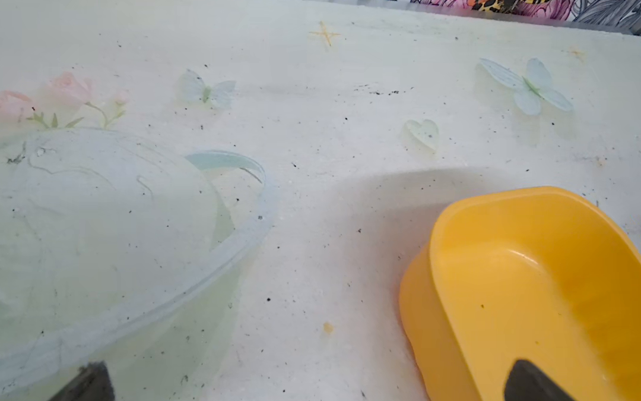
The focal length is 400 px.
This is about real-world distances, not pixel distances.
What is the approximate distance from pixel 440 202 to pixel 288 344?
171 mm

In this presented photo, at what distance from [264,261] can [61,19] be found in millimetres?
251

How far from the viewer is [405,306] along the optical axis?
261mm

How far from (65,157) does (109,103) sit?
5.1cm

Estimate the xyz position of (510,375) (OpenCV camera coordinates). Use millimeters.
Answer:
(46, 39, 101)

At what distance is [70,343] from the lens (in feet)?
0.696

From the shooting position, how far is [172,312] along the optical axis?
234 mm

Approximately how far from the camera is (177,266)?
9.74 inches

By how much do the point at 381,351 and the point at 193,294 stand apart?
121mm

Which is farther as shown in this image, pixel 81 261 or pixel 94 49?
pixel 94 49

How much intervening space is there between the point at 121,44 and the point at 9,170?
0.425 feet

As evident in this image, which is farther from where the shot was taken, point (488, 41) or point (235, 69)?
point (488, 41)

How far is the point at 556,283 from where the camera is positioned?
12.74 inches

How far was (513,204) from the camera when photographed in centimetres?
27.6

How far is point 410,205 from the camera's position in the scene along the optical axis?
1.071 ft

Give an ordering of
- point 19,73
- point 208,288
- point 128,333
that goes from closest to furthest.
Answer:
point 128,333, point 208,288, point 19,73

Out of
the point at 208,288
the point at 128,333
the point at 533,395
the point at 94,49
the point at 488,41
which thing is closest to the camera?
the point at 533,395

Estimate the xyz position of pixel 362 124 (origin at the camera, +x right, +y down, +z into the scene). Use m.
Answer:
(0.037, -0.066, 0.356)

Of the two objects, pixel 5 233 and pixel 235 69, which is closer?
pixel 5 233

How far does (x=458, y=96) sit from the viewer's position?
0.422m

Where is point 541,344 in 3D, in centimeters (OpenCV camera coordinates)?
(15.8, 9.4, 29.9)

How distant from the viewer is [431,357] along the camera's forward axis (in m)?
0.237

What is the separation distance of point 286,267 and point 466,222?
4.82 inches
